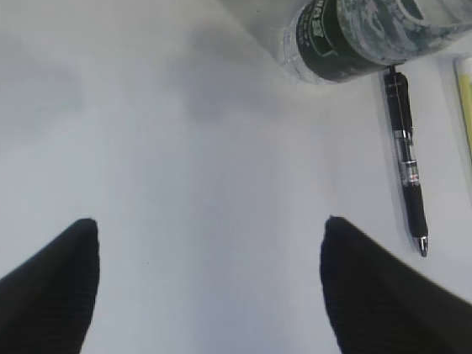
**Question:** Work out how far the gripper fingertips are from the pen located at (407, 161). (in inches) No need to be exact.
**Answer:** About 9 in from the pen located at (407, 161).

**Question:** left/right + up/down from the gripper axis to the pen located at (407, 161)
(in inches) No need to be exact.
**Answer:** Shift 6 in right and 2 in down.

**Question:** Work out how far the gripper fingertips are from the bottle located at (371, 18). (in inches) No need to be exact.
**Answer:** About 5 in from the bottle located at (371, 18).

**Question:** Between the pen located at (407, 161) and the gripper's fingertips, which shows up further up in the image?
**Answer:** The pen located at (407, 161) is further up in the image.

